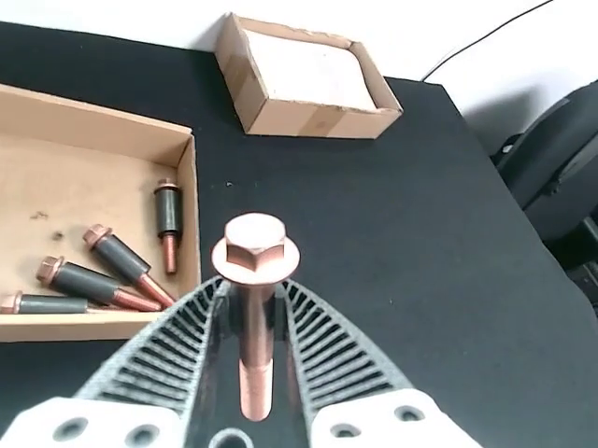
range to the copper bolt located at (255, 253): 10.7 cm.
larger camera distance the cardboard box located at (192, 200) or the surface at (209, 96): The surface at (209, 96).
range the copper bolt located at (255, 253) to the cardboard box located at (192, 200): 21.4 cm.
closer one (the surface at (200, 358), the surface at (56, 99)): The surface at (200, 358).
lens-to-surface at (202, 335) distance: 10.0 cm.
the surface at (541, 348) z-depth: 50.4 cm.
front-most of the surface at (311, 192), the surface at (145, 358): The surface at (145, 358).
